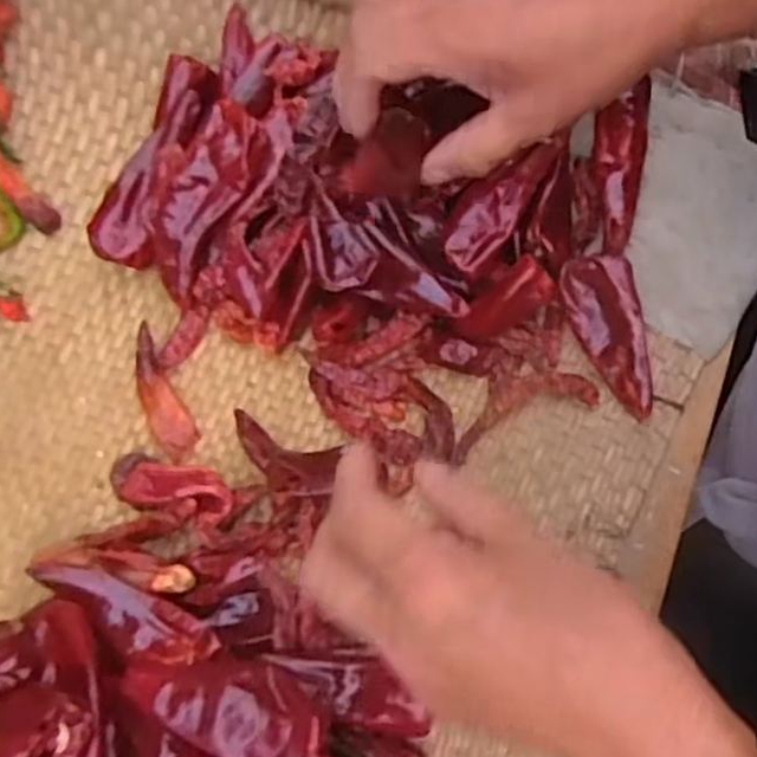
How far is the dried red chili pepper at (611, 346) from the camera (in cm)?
40.4
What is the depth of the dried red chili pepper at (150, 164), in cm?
44.0
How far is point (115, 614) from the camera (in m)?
0.37
